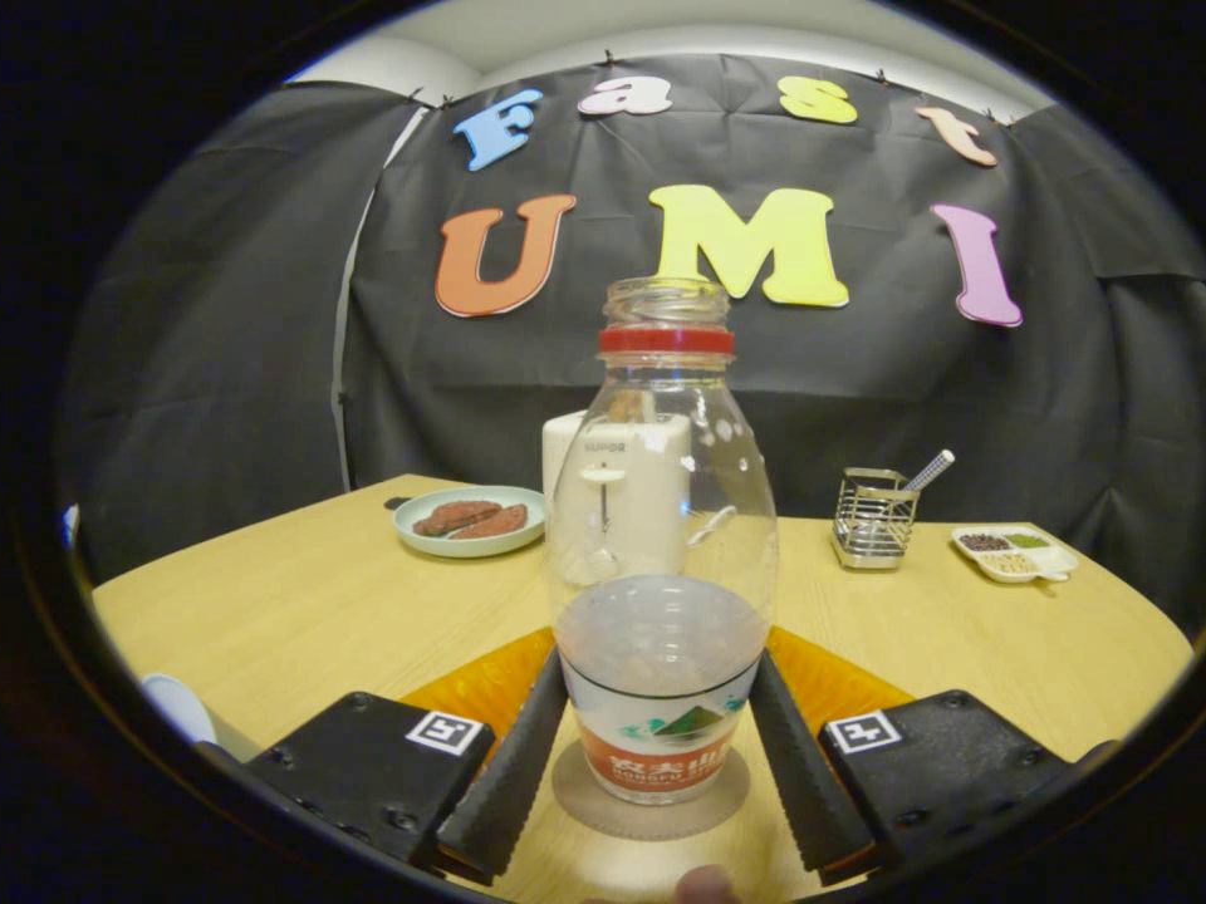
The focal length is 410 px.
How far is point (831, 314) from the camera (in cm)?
57.0
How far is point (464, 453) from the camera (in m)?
0.750
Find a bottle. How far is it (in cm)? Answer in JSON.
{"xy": [663, 525], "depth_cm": 8.9}
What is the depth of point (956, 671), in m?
0.217
